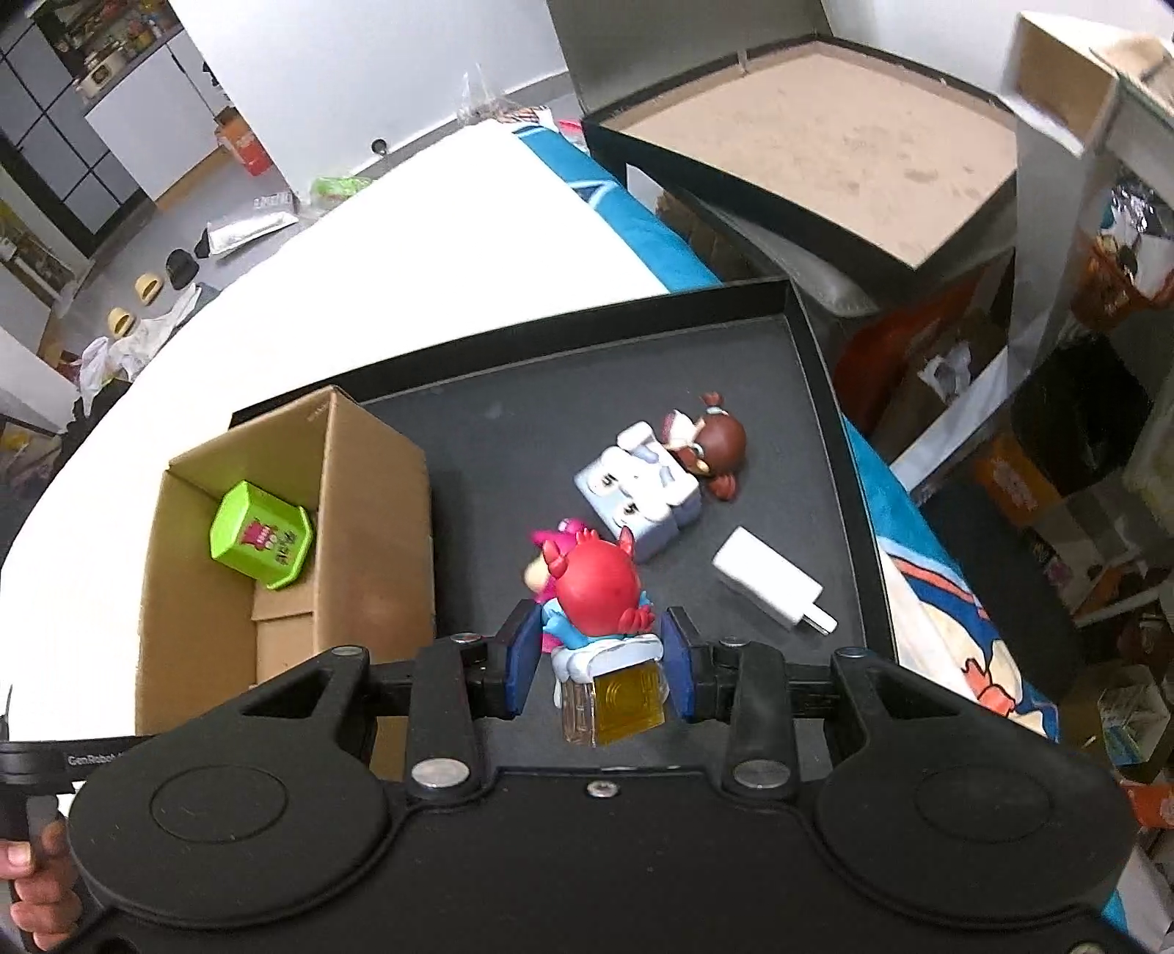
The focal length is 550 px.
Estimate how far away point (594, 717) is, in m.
0.124
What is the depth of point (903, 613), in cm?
23.9
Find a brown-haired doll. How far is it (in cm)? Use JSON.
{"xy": [715, 442], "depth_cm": 26.7}
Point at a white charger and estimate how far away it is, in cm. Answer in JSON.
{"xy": [767, 581], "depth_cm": 23.1}
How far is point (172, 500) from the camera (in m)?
0.261
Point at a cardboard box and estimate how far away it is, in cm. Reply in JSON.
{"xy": [367, 529], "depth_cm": 23.2}
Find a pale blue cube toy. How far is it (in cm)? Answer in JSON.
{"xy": [634, 494], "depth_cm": 25.4}
